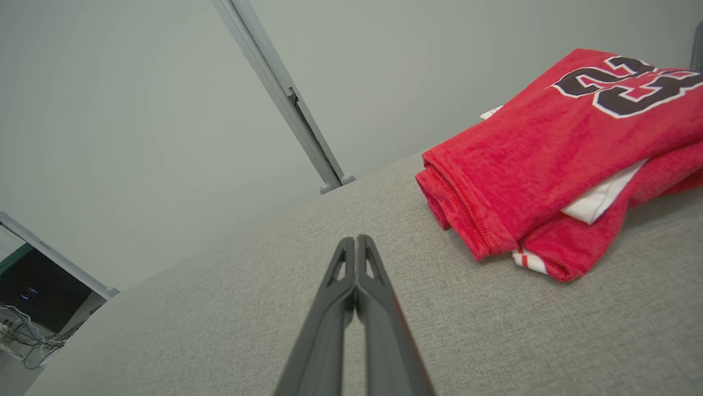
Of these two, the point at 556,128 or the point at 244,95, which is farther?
the point at 244,95

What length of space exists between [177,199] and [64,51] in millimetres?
422

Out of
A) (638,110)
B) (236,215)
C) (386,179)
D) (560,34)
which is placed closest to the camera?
(638,110)

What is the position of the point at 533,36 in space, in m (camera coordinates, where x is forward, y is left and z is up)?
(0.577, -0.398, 0.404)

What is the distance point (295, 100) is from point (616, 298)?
0.678 m

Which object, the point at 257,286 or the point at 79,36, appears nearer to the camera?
the point at 257,286

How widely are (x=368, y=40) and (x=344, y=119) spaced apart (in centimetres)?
17.7

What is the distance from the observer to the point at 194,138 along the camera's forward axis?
70.9 centimetres

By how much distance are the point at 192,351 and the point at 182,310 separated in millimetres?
100

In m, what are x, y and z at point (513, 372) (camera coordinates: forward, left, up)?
(0.148, -0.090, -0.084)

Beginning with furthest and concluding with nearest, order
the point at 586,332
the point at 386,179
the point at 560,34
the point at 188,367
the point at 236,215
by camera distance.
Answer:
the point at 236,215 > the point at 560,34 > the point at 386,179 > the point at 188,367 > the point at 586,332

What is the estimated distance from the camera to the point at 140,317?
0.417 meters

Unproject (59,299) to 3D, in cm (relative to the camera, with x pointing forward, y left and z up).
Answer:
(148.9, 168.5, -45.4)

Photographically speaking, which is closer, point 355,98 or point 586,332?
point 586,332

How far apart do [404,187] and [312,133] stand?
0.449 m

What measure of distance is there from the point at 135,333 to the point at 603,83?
608 millimetres

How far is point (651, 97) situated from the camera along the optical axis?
17.6cm

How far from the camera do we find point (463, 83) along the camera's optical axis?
632 millimetres

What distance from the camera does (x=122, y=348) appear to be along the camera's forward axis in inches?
14.58

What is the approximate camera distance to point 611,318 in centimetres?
14.4

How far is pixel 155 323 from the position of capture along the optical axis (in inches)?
14.85

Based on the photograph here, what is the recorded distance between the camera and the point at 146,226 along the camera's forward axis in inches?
33.69

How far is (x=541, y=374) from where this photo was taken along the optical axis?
0.464 feet
